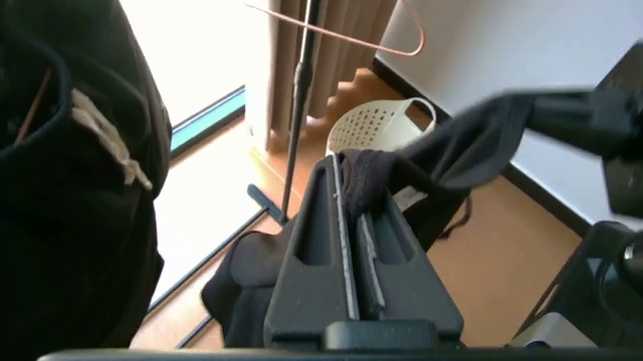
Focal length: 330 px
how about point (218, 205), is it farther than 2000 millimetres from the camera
Nope

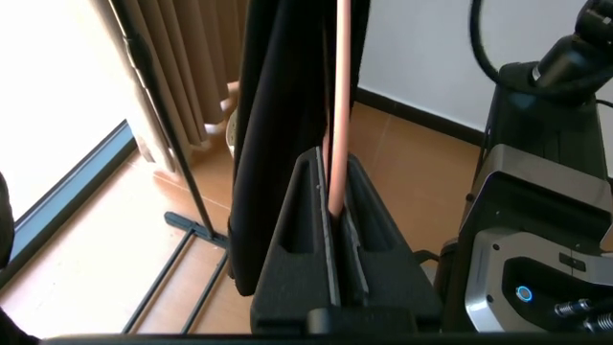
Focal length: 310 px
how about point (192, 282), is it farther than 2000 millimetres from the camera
Nope

